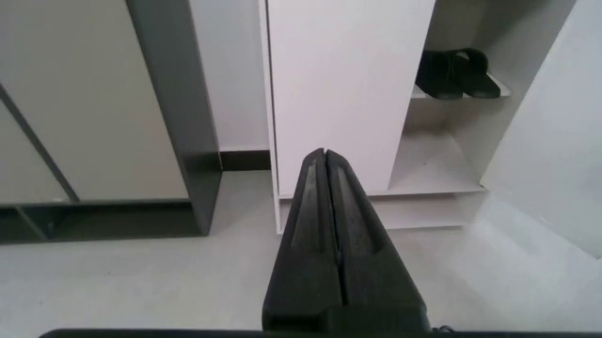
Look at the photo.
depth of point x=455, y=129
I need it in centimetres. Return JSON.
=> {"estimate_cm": 86.6}
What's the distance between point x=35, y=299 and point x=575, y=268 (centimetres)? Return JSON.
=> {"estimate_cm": 130.6}
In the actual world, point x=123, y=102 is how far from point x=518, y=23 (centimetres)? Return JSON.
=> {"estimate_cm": 79.1}
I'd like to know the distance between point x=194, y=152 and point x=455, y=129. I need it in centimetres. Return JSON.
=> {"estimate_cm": 70.6}
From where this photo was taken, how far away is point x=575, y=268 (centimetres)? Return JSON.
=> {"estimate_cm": 78.8}
